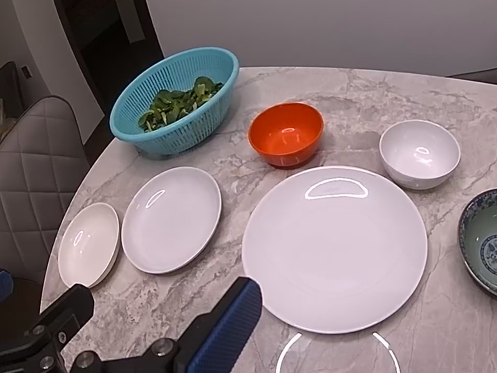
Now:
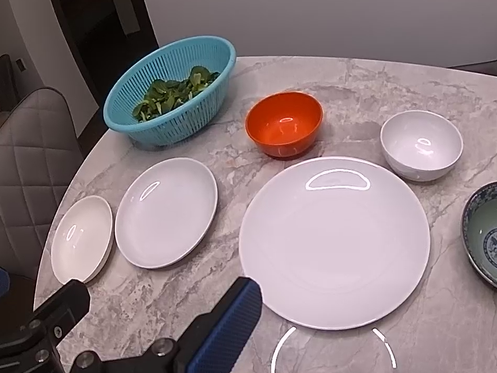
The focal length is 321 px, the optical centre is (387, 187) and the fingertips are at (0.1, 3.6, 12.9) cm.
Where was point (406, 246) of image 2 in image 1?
[405, 253]
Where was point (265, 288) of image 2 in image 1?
[265, 290]
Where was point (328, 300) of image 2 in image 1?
[328, 304]
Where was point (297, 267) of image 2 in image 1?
[298, 273]
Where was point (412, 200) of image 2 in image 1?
[411, 208]
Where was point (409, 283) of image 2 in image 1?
[407, 288]
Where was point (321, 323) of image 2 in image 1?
[322, 327]
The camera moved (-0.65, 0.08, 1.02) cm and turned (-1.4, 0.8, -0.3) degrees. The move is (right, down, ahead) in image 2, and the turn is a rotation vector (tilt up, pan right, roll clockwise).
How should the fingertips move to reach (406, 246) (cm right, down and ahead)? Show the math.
Same point in image 1: (405, 253)
Lens distortion: small
Corrected for the turn = (405, 253) rotated by (1.4, -0.8, 0.3) degrees = (400, 245)
Shift in x = 400 - 406 = -6 px, too small to triangulate
Estimated depth ≈ 36.7 cm
Right of the camera = (x - centre x) × depth / focal length = (406 - 387) × 36.7 / 321 = 2.2 cm
Down from the camera = (y - centre y) × depth / focal length = (246 - 187) × 36.7 / 321 = 6.7 cm
From the fingertips = (right, down, depth) - fingertips = (2.2, 6.7, 36.7) - (0.1, 3.6, 12.9) = (2.1, 3.1, 23.8) cm
Between the fingers? no
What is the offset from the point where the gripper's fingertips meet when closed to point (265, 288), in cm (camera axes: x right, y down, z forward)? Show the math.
Same point in image 1: (265, 290)
Lens distortion: too large to triangulate
Estimated depth ≈ 32.6 cm
Right of the camera ≈ -13.6 cm
Down from the camera ≈ 11.2 cm
From the fingertips = (right, down, depth) - fingertips = (-13.6, 11.2, 32.6) - (0.1, 3.6, 12.9) = (-13.7, 7.6, 19.7) cm
Between the fingers? no
